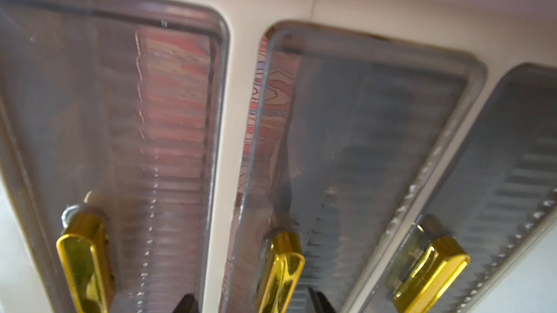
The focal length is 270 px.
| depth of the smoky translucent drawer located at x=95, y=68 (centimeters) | 7 |
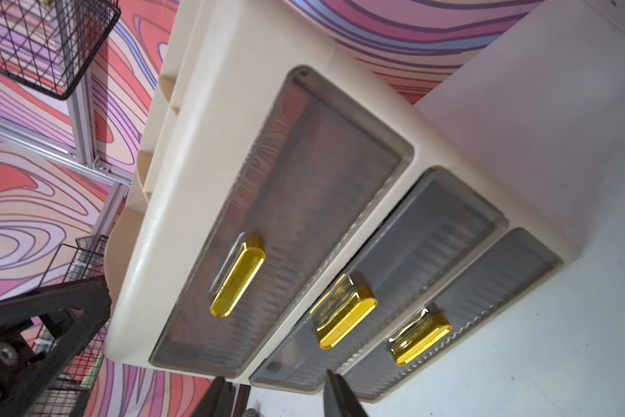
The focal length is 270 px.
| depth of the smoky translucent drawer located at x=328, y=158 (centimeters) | 12 |
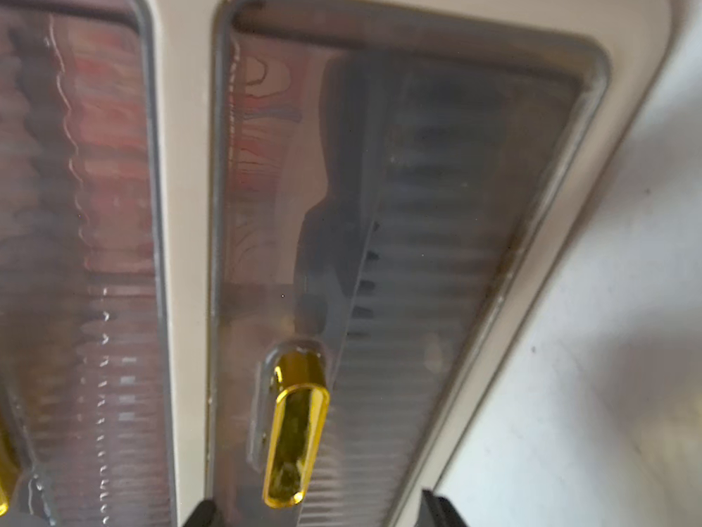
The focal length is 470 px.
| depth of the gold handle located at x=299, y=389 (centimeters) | 11 |
